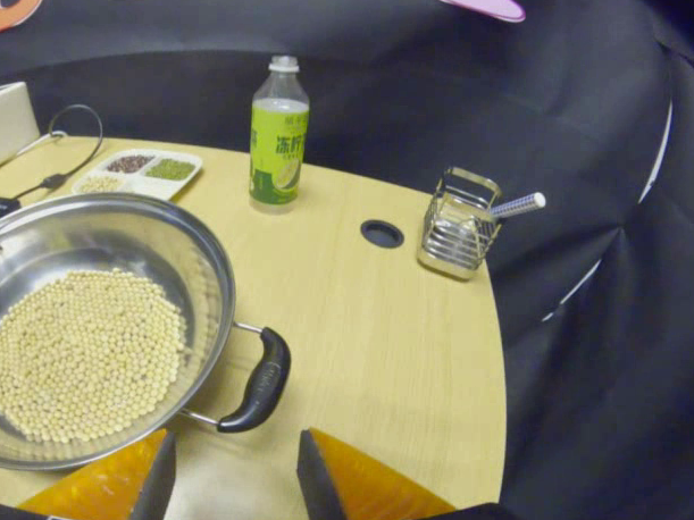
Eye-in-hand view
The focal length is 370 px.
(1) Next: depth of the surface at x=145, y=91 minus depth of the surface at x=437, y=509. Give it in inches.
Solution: 19 inches
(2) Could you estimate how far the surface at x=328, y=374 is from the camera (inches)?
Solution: 11 inches
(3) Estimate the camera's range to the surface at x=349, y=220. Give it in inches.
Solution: 18 inches
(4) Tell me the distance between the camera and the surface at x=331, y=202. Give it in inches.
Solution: 19 inches
